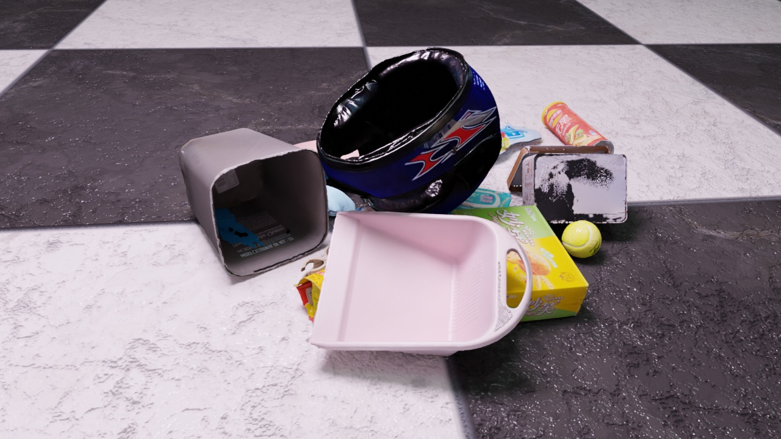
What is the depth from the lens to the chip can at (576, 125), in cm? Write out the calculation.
Edges: (551, 103), (611, 153)
Actual size across the view ≈ 18.5 cm
Apparent size = √((611 - 551)² + (153 - 103)²) = 78 px
Focal length ≈ 560 px
Depth = focal length · actual size / apparent size = 560 · 18.5 / 78 = 132.8 cm
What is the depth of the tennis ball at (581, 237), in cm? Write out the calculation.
Edges: (561, 239), (602, 239)
Actual size across the view ≈ 7.2 cm
Apparent size = 602 - 561 = 41 px
Depth = focal length · actual size / apparent size = 560 · 7.2 / 41 = 98.3 cm
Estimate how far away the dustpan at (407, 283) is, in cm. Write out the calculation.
Edges: (323, 278), (532, 289)
Actual size across the view ≈ 29.0 cm
Apparent size = √((532 - 323)² + (289 - 278)²) = 209 px
Depth = focal length · actual size / apparent size = 560 · 29.0 / 209 = 77.7 cm
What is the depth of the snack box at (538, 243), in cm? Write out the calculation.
Edges: (452, 212), (578, 311)
Actual size across the view ≈ 26.0 cm
Apparent size = √((578 - 452)² + (311 - 212)²) = 160 px
Depth = focal length · actual size / apparent size = 560 · 26.0 / 160 = 91.0 cm
